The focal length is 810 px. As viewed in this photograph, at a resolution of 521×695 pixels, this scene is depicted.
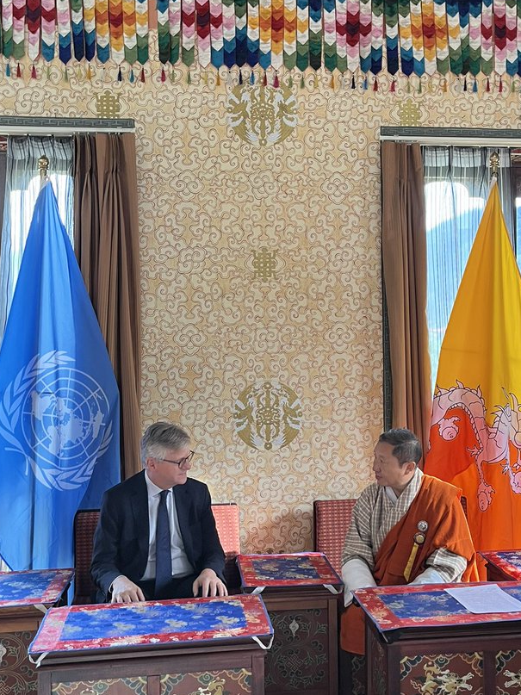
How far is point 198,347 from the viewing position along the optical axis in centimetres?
400

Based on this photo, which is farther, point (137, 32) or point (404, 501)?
point (137, 32)

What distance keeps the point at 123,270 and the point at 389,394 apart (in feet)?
4.69

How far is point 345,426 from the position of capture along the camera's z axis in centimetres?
407

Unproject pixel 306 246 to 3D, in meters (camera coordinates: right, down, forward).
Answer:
(0.23, -0.50, 4.04)

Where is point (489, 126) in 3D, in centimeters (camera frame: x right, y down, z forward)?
(118, -114, 415)

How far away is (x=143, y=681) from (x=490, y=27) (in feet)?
11.5

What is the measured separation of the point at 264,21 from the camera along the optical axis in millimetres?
4038

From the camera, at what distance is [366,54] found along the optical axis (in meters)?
4.09

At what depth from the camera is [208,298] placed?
3999 mm

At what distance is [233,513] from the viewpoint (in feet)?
12.6

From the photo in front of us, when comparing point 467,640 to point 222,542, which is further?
point 222,542

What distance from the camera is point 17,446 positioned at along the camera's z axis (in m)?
3.68

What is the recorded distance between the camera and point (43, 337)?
3723 millimetres

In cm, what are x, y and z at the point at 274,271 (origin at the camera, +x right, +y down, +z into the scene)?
(7, -37, 403)

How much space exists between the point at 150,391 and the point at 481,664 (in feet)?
6.67

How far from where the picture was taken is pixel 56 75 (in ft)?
13.0

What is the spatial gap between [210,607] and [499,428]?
6.04 ft

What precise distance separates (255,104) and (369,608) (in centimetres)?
248

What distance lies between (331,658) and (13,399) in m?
1.79

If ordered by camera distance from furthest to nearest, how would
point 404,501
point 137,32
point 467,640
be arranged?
1. point 137,32
2. point 404,501
3. point 467,640

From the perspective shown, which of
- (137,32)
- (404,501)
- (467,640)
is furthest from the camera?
(137,32)
